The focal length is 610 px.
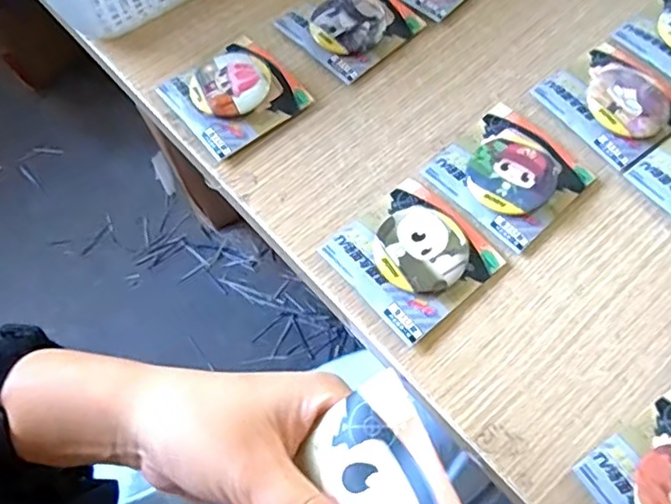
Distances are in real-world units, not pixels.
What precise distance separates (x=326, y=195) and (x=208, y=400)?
0.638 feet

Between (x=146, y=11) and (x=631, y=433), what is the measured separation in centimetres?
43.7

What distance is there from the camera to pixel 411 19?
1.513 ft

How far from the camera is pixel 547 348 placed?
353 millimetres

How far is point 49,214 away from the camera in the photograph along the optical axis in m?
1.252

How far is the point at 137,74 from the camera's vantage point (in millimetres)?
460

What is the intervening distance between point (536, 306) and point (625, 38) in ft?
0.745

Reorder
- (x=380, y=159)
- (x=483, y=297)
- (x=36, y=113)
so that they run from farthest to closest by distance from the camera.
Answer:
(x=36, y=113) > (x=380, y=159) > (x=483, y=297)

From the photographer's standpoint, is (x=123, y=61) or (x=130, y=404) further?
(x=123, y=61)

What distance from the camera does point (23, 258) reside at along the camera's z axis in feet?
4.025

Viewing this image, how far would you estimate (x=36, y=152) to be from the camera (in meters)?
1.295

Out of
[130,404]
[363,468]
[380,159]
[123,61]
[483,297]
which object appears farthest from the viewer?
[123,61]

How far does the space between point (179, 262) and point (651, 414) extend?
3.196 ft

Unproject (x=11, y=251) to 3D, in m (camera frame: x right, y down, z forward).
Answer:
(-0.643, -0.002, 1.238)

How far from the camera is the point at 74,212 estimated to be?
4.109 ft

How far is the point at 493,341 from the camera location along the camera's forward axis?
35.6cm

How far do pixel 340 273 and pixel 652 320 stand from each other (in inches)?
7.38

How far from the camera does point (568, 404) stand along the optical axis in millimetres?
338

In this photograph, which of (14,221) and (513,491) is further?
(14,221)

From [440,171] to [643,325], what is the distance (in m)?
0.155

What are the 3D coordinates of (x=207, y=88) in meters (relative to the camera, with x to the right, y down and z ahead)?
(-0.089, -0.114, 0.426)

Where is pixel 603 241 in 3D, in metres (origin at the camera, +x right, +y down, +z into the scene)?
(0.169, -0.007, 0.380)

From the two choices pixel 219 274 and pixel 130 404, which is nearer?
pixel 130 404
